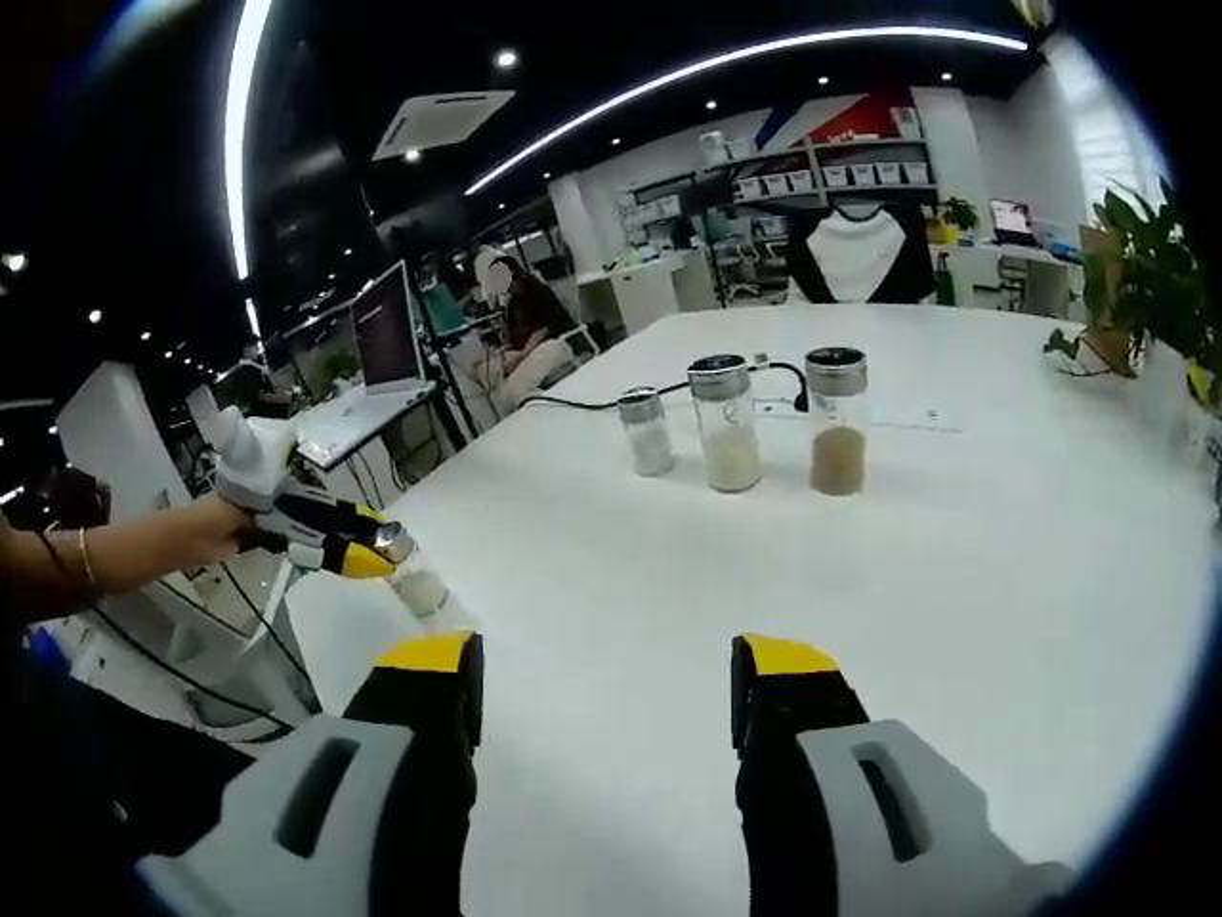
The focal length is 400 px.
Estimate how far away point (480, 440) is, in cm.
70.0
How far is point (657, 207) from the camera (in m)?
4.637
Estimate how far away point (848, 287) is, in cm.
86.2
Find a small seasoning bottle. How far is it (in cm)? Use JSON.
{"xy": [642, 415], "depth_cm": 40.4}
